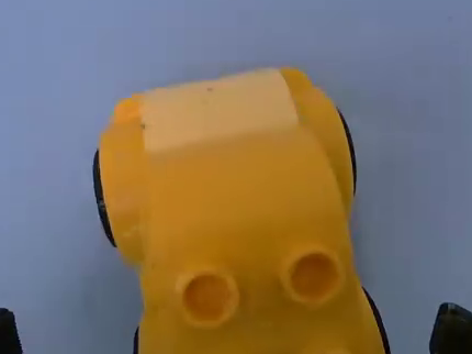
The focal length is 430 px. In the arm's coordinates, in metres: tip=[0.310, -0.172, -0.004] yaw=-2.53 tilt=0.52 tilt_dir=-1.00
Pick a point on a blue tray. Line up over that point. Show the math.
Blue tray: pixel (450, 15)
Where the gripper would land: (223, 331)
Offset right in the image ~ 0.072 m
Offset up in the image ~ 0.085 m
Image right, in the arm's axes = (cos(yaw), sin(yaw)) = (cos(-2.53), sin(-2.53)) = (-0.819, -0.574)
Image up, in the arm's axes = (-sin(yaw), cos(yaw)) = (0.574, -0.819)
Move = offset right * image right + offset up * image up = 0.072 * (-0.819, -0.574) + 0.085 * (0.574, -0.819) = (-0.010, -0.111) m
New position = tip + move = (0.310, -0.172) + (-0.010, -0.111) = (0.300, -0.283) m
Length of the move = sqrt((-0.010)**2 + (-0.111)**2) = 0.111 m
Lined up before moving (within 0.02 m)? 0.111 >= 0.02, so no
